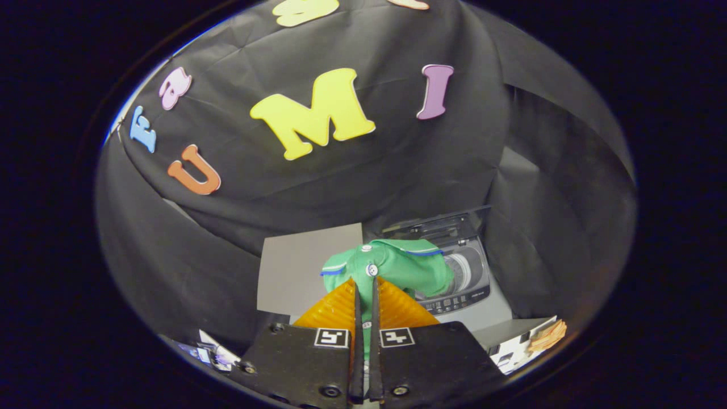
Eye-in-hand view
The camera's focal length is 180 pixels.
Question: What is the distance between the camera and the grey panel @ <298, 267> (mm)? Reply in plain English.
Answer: The camera sees the grey panel @ <298, 267> at a depth of 488 mm.

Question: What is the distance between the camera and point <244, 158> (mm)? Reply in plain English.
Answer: The camera sees point <244, 158> at a depth of 577 mm.

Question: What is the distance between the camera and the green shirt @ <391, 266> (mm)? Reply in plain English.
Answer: The camera sees the green shirt @ <391, 266> at a depth of 137 mm.

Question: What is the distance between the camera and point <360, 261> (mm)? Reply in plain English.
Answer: The camera sees point <360, 261> at a depth of 141 mm.

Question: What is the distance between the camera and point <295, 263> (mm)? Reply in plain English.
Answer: The camera sees point <295, 263> at a depth of 499 mm.

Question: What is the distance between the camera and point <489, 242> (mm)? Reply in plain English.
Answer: The camera sees point <489, 242> at a depth of 1042 mm.

